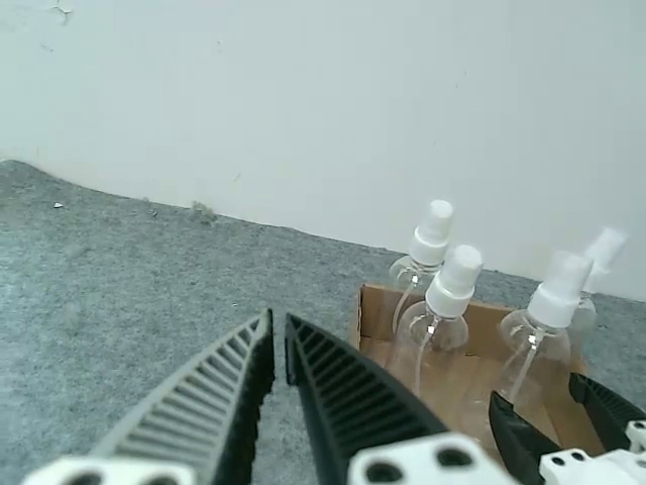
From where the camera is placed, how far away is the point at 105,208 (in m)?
0.516

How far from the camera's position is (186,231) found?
0.495 m

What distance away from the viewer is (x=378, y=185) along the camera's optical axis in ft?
1.597

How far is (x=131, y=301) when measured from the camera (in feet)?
1.287

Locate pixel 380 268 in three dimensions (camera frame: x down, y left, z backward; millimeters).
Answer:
(25, -63, -487)

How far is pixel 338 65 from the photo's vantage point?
43.1cm

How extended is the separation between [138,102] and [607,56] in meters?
0.449

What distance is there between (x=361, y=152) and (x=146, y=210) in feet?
0.834

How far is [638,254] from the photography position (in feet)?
1.571

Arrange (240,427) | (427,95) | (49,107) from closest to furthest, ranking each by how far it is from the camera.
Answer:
(240,427), (427,95), (49,107)

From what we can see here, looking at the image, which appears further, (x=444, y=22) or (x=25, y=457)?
(x=444, y=22)

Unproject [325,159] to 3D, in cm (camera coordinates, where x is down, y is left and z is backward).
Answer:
(-9.0, -0.4, -48.1)

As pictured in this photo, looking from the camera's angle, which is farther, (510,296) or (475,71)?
(510,296)

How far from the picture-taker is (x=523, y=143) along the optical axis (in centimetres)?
44.1

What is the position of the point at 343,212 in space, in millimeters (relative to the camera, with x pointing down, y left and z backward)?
(-36, -25, -510)

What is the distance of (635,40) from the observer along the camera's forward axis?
0.382m

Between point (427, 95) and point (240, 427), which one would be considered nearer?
point (240, 427)

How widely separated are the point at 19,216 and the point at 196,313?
242 mm

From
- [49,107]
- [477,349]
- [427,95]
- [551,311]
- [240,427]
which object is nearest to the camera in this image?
[240,427]

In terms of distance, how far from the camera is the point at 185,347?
1.169 ft

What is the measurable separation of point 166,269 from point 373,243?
8.95 inches

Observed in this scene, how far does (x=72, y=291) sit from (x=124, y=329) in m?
0.071

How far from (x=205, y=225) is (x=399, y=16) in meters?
0.290
